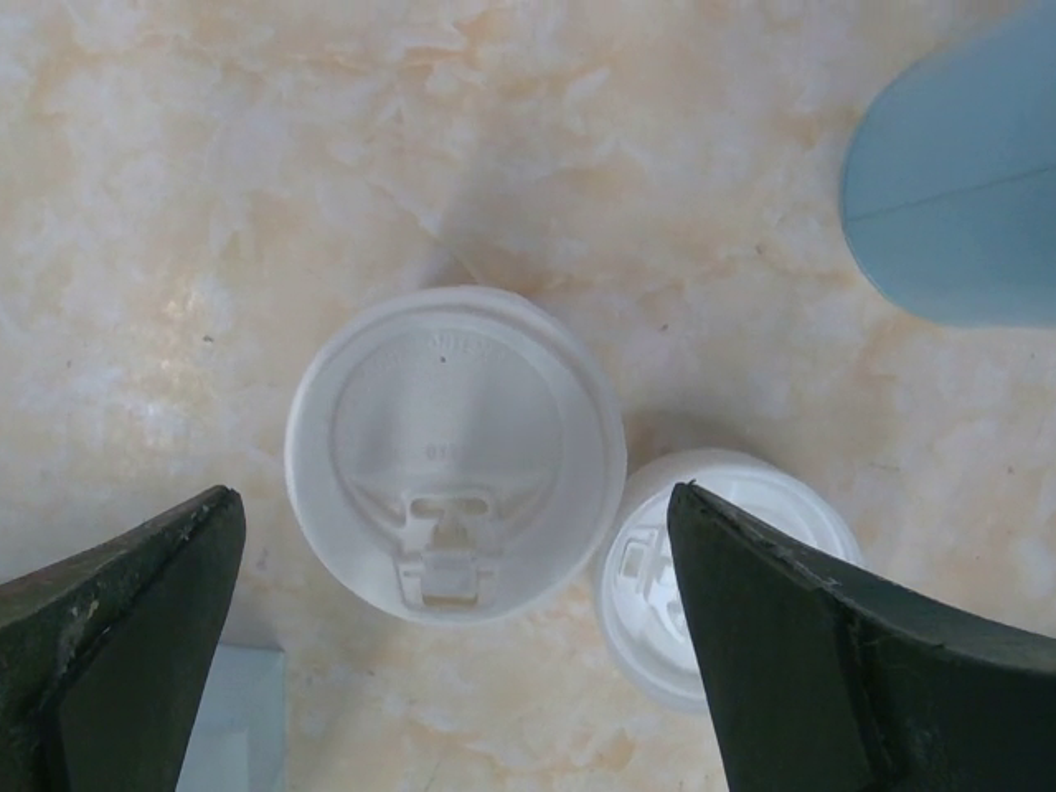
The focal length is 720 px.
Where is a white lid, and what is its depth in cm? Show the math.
Location: (456, 438)
Endpoints: (287, 483), (620, 428)
Apparent span = √((620 − 287)² + (483 − 428)²) = 338 px
Physical span ≈ 8.6 cm
Depth = focal length × physical span ÷ apparent span = 720 × 8.6 ÷ 338 = 18.3 cm
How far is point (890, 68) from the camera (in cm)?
26.5
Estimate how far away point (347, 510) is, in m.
0.18
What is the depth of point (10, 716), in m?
0.07
